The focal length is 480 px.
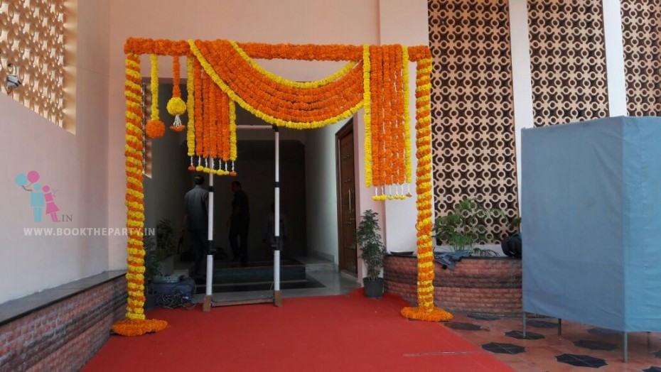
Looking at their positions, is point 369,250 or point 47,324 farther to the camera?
point 369,250

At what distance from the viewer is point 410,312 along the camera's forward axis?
4.86 meters

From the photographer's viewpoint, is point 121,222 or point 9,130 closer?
point 9,130

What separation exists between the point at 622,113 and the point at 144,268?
6045mm

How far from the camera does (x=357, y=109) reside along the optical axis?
484cm

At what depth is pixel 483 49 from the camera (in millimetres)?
6242

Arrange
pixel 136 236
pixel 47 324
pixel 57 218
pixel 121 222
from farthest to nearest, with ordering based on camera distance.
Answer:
pixel 121 222, pixel 136 236, pixel 57 218, pixel 47 324

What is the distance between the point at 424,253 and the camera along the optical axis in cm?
496

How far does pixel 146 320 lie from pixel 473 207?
12.6 feet

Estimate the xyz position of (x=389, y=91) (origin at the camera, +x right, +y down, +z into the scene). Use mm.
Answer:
(597, -966, 4922)

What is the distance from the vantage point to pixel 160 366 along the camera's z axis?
3453 mm

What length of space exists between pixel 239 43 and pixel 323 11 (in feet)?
6.04

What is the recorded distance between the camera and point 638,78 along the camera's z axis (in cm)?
640

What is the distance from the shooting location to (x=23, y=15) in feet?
10.8

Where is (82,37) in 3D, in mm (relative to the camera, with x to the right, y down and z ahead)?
(-2288, -1372, 4453)

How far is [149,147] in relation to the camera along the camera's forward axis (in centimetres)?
705

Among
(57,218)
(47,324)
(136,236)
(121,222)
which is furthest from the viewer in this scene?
(121,222)

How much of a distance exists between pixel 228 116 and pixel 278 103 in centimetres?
52

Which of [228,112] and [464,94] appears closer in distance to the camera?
[228,112]

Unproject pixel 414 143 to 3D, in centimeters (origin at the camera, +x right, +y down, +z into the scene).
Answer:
(106, -54, 611)

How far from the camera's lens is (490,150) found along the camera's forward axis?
6184 mm

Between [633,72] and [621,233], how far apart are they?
385 centimetres

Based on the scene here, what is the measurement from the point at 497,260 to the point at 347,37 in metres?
3.28
